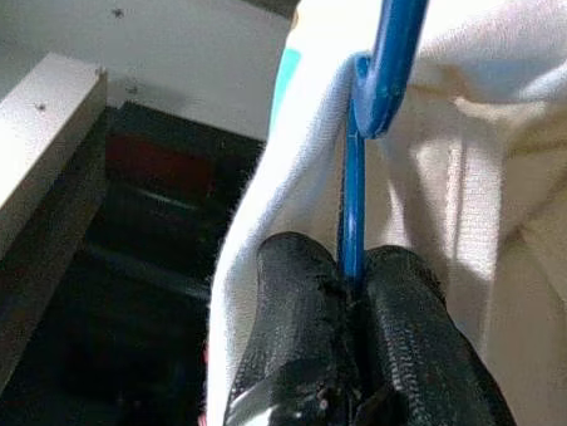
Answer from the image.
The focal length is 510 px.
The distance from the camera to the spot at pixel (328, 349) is 6.3 centimetres.
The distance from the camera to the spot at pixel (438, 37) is 9.9 centimetres.
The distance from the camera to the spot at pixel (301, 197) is 9.8 centimetres.
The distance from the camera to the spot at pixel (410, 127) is 11.1 centimetres.
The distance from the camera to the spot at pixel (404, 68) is 6.7 centimetres.
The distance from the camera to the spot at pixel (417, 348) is 6.3 centimetres.
